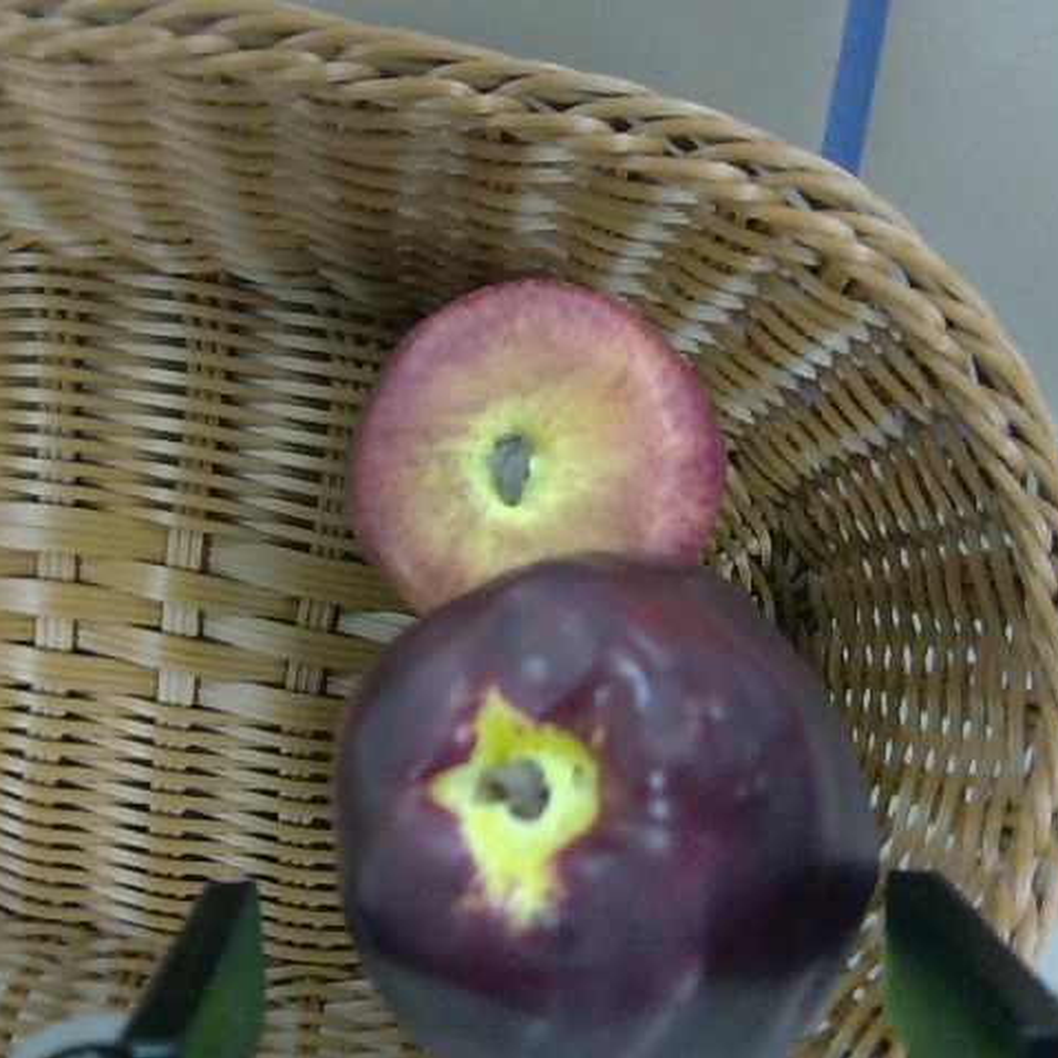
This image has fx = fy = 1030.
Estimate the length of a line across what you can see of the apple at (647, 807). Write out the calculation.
True span ~ 8.7 cm
Endpoints: (336, 807), (869, 807)
Span in pixels = 869 - 336 = 533 px
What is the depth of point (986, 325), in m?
0.20
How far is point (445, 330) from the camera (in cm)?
18.3
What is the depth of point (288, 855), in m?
0.26
